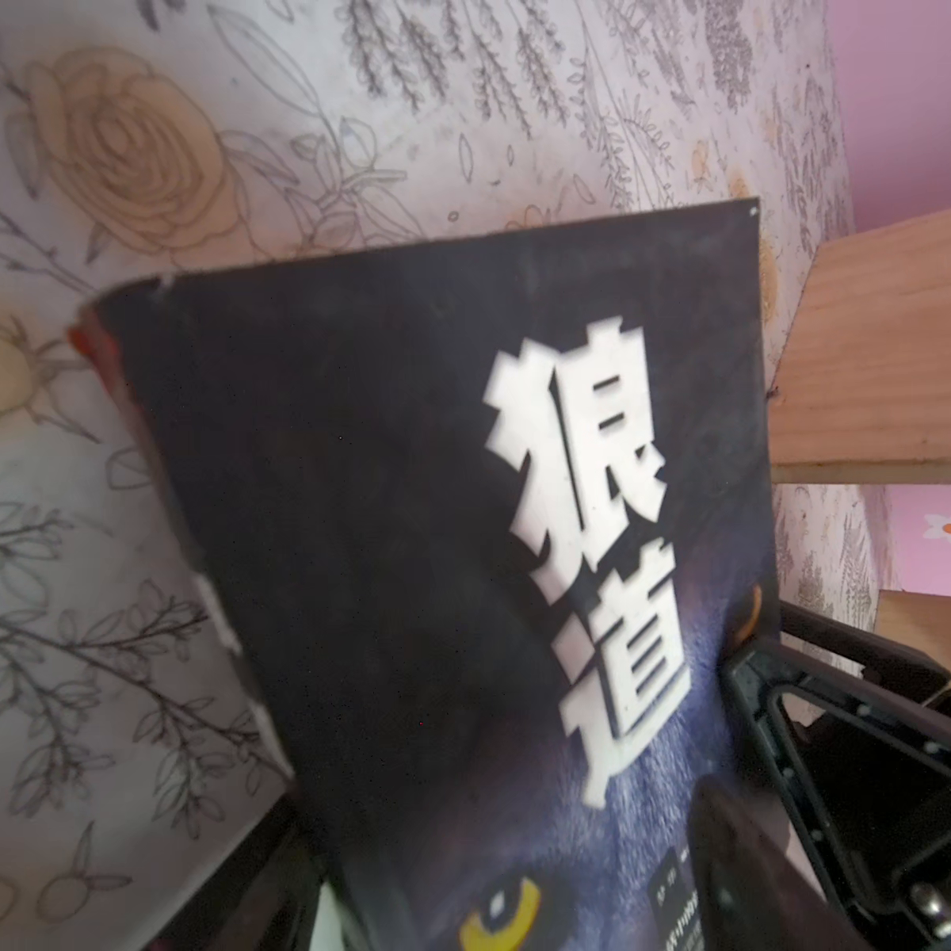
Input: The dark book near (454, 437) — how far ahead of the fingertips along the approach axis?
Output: Around 2.0 centimeters.
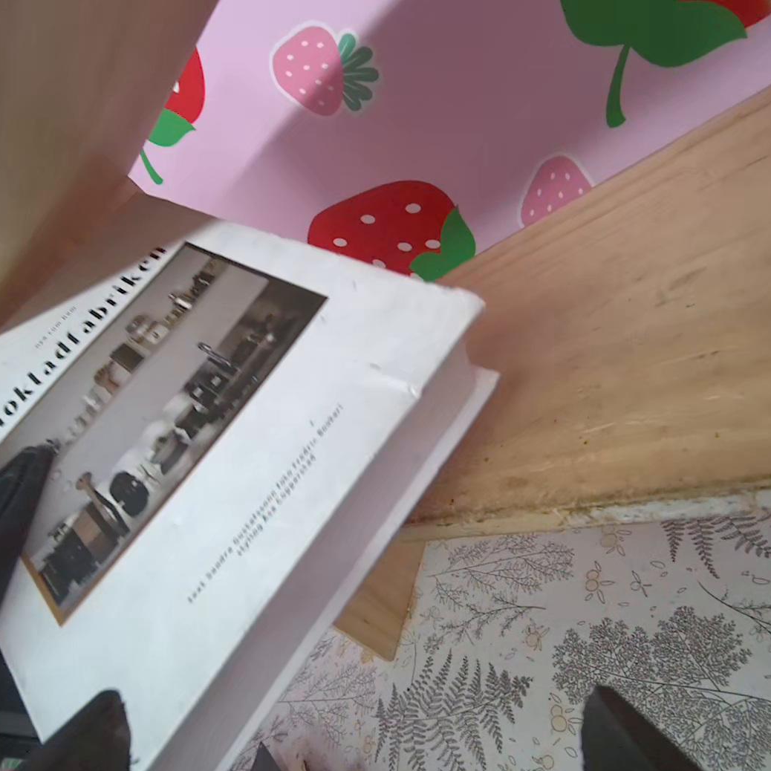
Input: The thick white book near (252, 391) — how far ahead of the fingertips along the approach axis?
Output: Around 11.6 centimeters.
